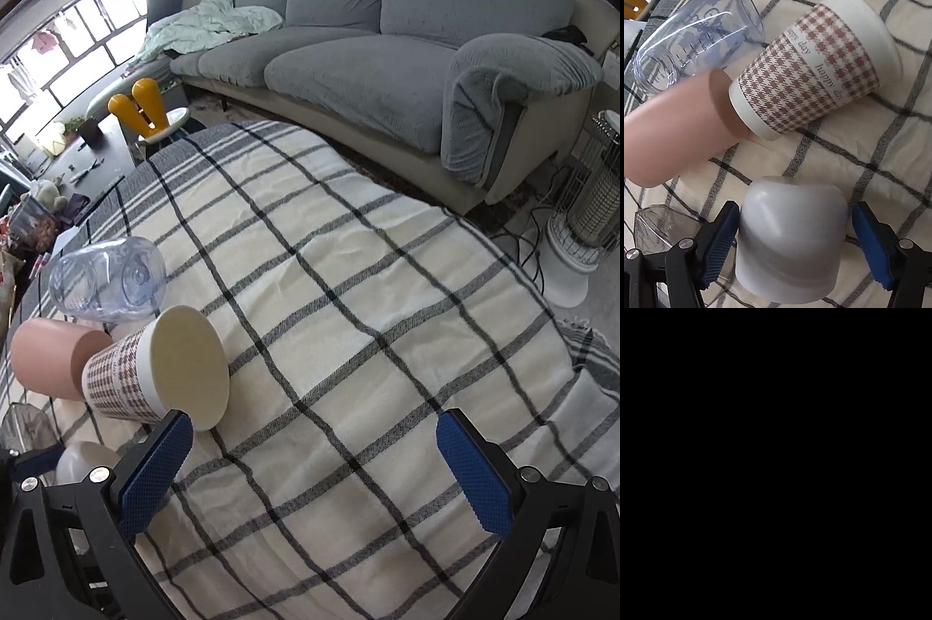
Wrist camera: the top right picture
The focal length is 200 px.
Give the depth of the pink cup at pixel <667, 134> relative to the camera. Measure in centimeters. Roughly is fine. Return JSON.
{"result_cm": 12}
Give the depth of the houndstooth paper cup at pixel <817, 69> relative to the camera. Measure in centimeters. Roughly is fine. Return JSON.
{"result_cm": 9}
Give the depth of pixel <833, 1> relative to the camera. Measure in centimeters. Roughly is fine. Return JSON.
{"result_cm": 8}
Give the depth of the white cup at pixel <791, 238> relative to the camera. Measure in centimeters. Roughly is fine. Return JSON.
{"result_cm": 9}
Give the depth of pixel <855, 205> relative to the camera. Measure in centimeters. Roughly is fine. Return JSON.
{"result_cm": 11}
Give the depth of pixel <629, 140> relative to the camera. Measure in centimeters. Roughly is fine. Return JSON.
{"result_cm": 12}
